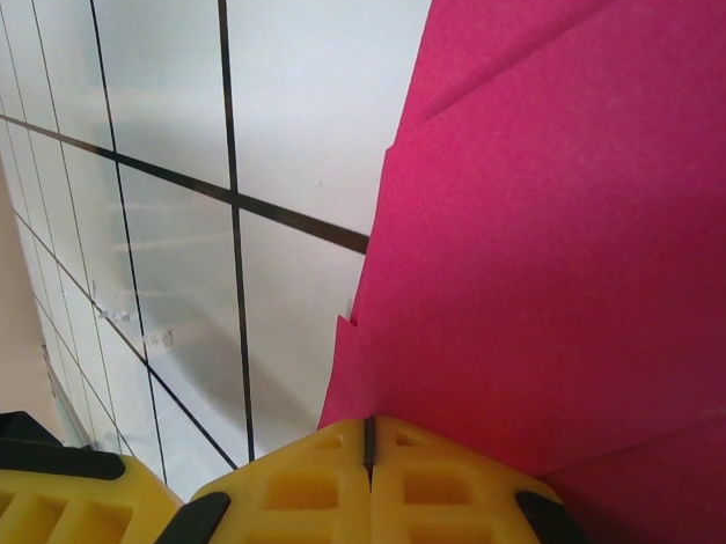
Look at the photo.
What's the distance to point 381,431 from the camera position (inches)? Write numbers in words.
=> three inches
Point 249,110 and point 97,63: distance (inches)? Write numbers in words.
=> five inches
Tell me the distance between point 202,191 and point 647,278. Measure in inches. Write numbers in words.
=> five inches
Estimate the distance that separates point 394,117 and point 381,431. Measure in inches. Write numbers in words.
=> two inches
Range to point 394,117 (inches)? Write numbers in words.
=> three inches
